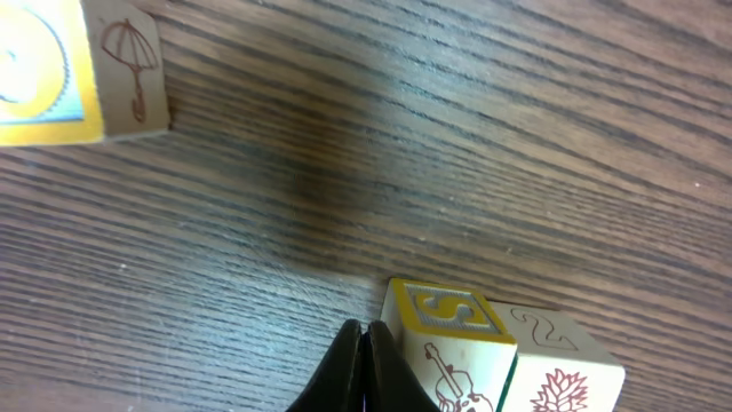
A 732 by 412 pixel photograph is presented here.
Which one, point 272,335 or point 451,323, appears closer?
point 451,323

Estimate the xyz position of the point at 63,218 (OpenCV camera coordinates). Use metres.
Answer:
(-0.086, 0.004, 0.105)

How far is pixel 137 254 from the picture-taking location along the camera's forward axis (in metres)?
0.109

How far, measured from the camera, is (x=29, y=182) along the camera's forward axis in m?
0.102

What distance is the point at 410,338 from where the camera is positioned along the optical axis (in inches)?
3.52

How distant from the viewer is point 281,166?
0.106m

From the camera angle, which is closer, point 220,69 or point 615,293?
point 220,69

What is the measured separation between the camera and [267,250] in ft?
0.366

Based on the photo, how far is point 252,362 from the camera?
12.1cm

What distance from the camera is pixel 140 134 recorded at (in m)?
0.085

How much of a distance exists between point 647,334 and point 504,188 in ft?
0.255

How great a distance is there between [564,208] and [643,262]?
3.5cm

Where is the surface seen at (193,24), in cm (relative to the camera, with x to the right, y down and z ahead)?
(-4.4, -4.7, 9.5)

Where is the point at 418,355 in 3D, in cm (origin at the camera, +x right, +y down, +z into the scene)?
(1.3, 3.6, 8.9)

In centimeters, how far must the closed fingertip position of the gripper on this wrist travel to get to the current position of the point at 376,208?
3.7

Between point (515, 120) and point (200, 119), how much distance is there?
0.291 feet

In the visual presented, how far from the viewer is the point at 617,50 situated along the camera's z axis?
0.104 metres

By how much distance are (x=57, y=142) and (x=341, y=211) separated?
0.221 feet

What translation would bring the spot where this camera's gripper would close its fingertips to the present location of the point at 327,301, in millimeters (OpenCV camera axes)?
(-11, -4, 22)

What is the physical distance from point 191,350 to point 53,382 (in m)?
0.045

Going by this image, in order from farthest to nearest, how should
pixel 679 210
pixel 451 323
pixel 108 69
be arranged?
pixel 679 210, pixel 451 323, pixel 108 69

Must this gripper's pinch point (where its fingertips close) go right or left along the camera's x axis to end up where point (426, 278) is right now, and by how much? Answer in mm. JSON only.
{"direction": "right", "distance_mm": 20}

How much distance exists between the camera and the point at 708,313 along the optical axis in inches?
5.03

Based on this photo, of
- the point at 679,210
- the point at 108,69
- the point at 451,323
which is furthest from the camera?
the point at 679,210

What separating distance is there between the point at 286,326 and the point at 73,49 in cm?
8.9

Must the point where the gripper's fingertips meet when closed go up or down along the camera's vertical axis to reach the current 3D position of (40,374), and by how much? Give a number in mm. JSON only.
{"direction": "down", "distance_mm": 19}
